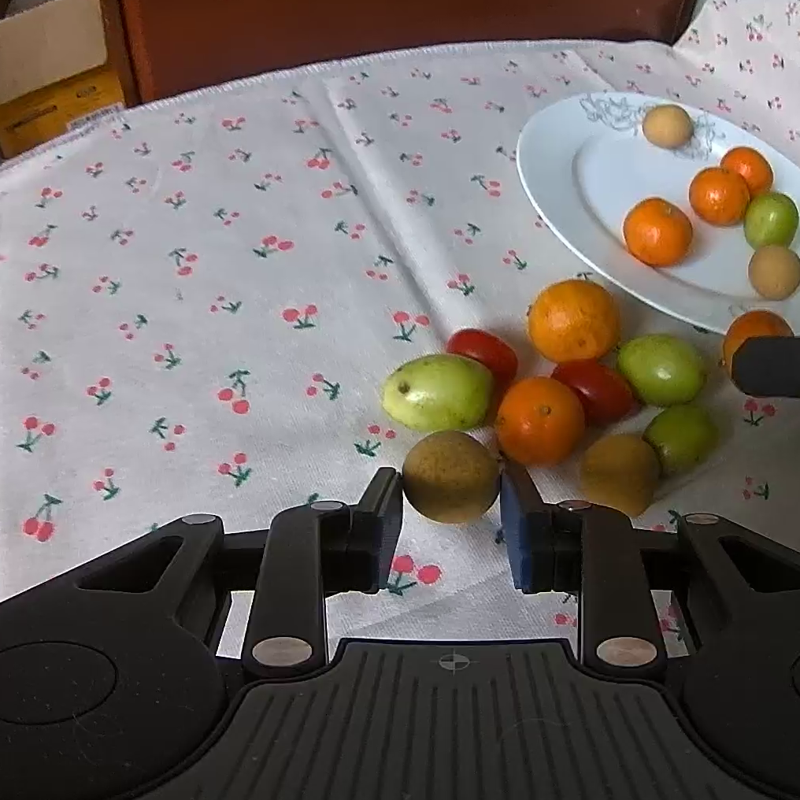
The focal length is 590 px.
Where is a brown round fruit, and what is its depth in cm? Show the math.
Location: (450, 475)
Edge pixels: (451, 431), (451, 524)
Span in pixels = 524 - 431 = 93 px
True span ~ 2.4 cm
Depth = focal length * true span / span in pixels = 590 * 2.4 / 93 = 15.2 cm
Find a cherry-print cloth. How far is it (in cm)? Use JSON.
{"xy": [179, 267], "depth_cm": 24.0}
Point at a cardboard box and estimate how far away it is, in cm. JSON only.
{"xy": [37, 61], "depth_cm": 33.9}
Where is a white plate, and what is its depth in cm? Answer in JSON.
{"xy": [557, 165], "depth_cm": 29.3}
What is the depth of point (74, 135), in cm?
28.7
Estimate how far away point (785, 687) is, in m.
0.05
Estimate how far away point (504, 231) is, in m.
0.27
